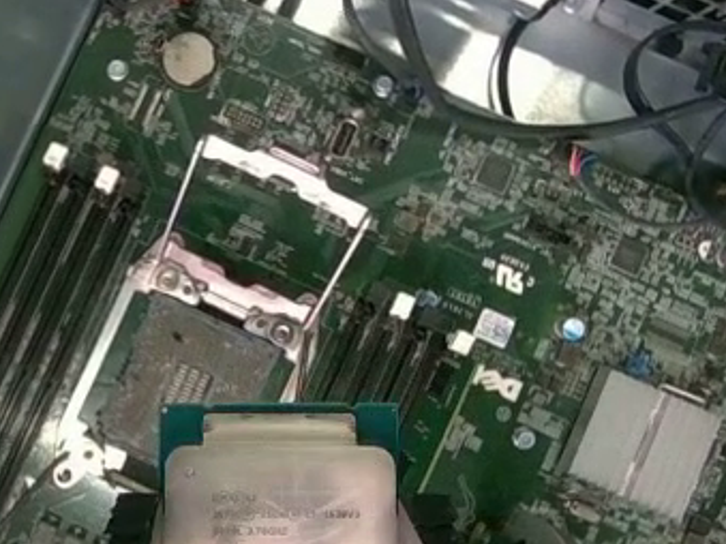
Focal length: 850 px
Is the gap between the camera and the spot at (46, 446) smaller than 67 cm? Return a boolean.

True

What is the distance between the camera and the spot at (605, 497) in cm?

33.4

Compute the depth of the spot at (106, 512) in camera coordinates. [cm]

30.9

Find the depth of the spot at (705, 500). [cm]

33.9

